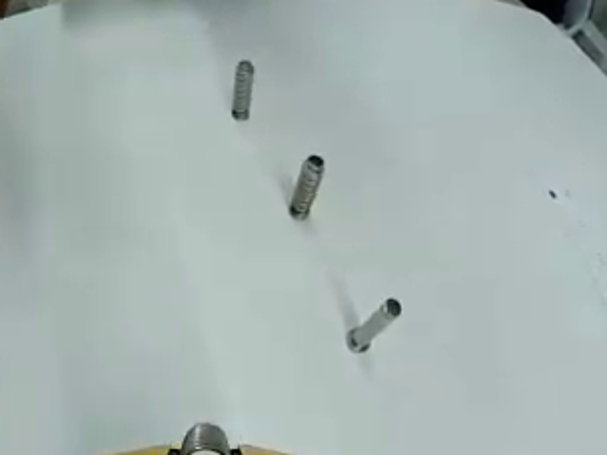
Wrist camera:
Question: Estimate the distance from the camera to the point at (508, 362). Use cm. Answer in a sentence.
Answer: Seen from the camera, the point at (508, 362) lies at a depth of 29.3 cm.

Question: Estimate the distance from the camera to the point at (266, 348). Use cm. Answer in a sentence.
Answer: Seen from the camera, the point at (266, 348) lies at a depth of 25.9 cm.

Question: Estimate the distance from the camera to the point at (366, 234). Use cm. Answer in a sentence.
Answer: Seen from the camera, the point at (366, 234) lies at a depth of 32.8 cm.

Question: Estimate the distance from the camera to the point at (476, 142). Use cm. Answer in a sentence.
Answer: Seen from the camera, the point at (476, 142) lies at a depth of 43.6 cm.

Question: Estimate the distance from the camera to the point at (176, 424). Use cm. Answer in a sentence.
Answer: Seen from the camera, the point at (176, 424) lies at a depth of 21.9 cm.

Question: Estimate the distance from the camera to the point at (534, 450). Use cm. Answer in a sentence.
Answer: Seen from the camera, the point at (534, 450) lies at a depth of 25.7 cm.

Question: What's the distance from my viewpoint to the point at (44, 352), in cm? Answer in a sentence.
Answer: From where the picture was taken, the point at (44, 352) is about 22.1 cm away.

